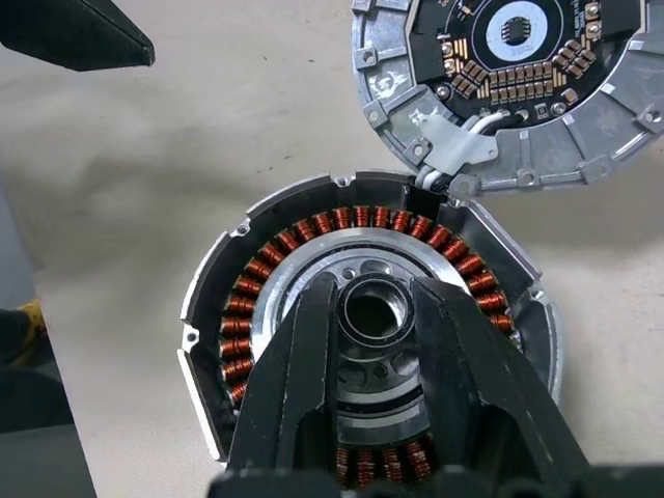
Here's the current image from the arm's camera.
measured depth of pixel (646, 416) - 11 centimetres
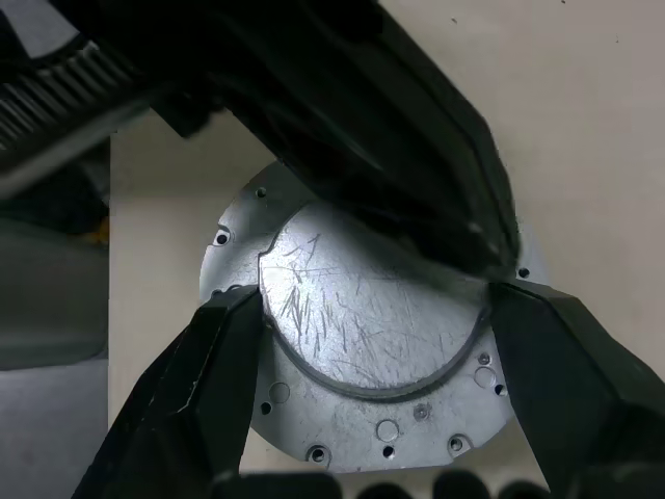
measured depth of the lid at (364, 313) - 9 centimetres
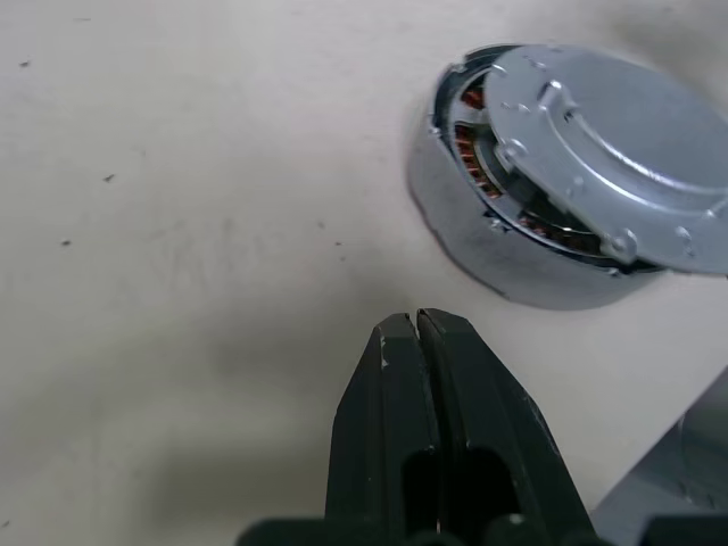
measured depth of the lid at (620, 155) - 12 centimetres
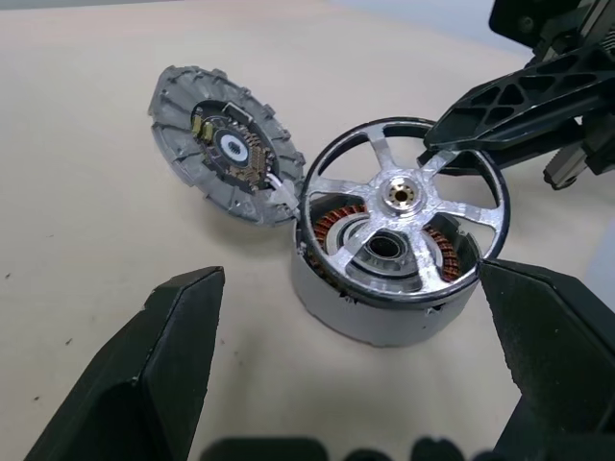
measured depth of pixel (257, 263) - 19 centimetres
